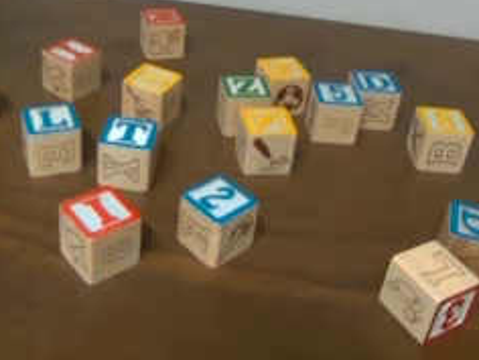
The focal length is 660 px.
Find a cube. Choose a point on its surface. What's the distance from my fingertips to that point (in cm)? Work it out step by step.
Where the fingertips would meet: at (197, 349), depth ~ 9.5 cm
Cube: at (429, 295), depth ~ 29.3 cm
Forward = object depth - fingertip depth = 29.3 - 9.5 = 19.8 cm
Right of the fingertips ~ 10.3 cm
Down from the fingertips ~ 4.9 cm
Total distance = sqrt(forward**2 + right**2 + down**2) = sqrt(19.8**2 + 10.3**2 + 4.9**2) = 22.9 cm
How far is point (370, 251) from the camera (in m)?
0.355
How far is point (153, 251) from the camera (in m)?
0.343
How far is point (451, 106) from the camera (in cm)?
50.0
